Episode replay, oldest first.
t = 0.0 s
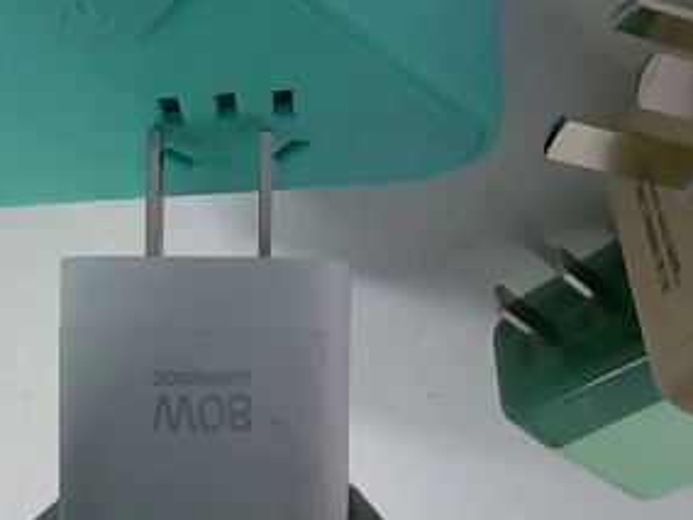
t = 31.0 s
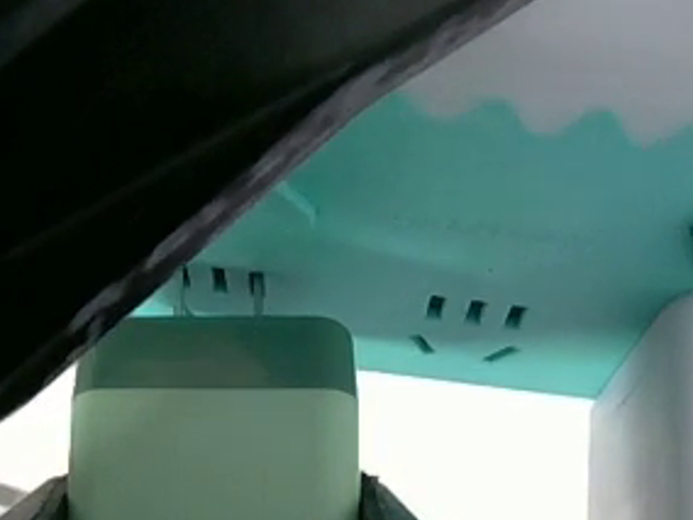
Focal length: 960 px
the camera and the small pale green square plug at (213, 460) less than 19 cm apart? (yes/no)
Yes
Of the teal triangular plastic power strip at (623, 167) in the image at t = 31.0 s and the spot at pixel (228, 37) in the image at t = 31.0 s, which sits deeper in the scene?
The teal triangular plastic power strip at (623, 167) in the image at t = 31.0 s
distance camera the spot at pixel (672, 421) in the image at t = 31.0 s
Approx. 15.1 cm
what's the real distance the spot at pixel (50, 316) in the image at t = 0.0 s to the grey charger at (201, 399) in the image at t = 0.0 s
Approx. 11.1 cm
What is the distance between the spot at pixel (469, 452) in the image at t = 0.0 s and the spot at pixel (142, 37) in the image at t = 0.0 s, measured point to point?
Approx. 15.9 cm
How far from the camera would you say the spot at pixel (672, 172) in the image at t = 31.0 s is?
Approx. 13.7 cm
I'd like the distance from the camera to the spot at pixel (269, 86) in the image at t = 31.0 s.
Approx. 8.2 cm
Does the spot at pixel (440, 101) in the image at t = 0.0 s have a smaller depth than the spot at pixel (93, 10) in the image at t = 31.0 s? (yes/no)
No
